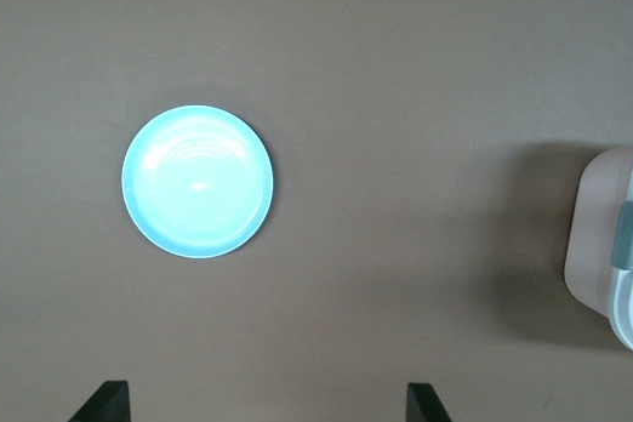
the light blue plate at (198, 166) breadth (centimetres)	18.7
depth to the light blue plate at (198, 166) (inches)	23.0
